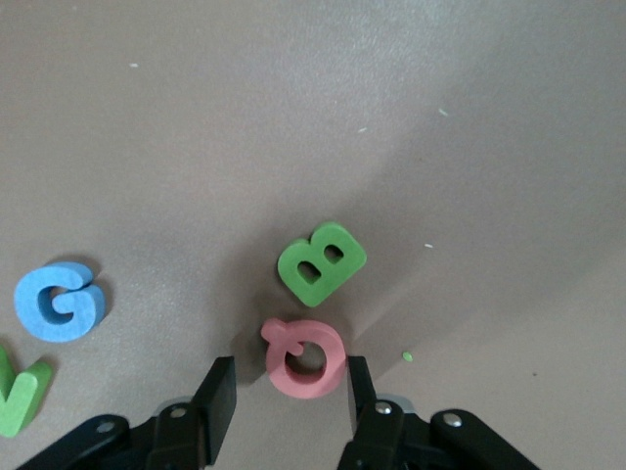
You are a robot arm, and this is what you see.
### How wide must the gripper open to fit around the small green letter located at x=314, y=268? Answer in a sentence.
The small green letter located at x=314, y=268 has a width of 3.1 cm.

### Looking at this photo, what's the depth of the small green letter located at x=314, y=268? Answer in a sentence.
Seen from the camera, the small green letter located at x=314, y=268 lies at a depth of 14.9 cm.

